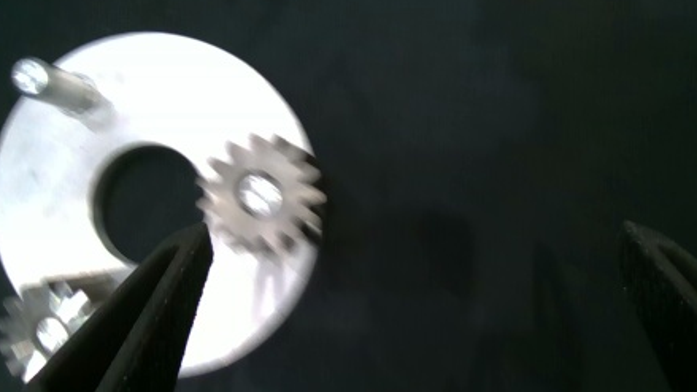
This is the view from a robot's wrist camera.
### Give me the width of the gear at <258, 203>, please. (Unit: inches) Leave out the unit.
1.8

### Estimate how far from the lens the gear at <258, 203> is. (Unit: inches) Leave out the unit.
7.2

